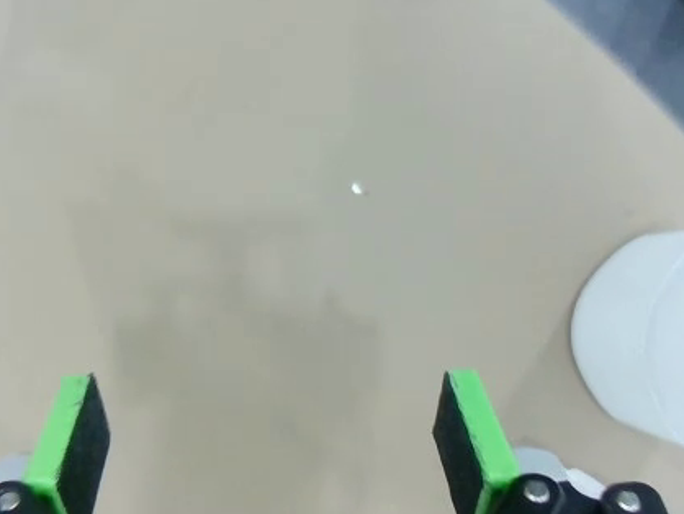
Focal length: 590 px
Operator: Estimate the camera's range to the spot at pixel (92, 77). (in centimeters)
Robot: 35.0 centimeters
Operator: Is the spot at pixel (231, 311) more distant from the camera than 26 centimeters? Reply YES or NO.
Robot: YES
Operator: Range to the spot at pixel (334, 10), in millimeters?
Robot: 377 millimeters
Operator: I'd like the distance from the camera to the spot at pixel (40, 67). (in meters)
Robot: 0.344 meters
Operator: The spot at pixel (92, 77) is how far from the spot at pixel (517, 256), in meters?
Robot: 0.306 meters
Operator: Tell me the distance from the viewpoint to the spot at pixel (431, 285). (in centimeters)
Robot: 38.4 centimeters
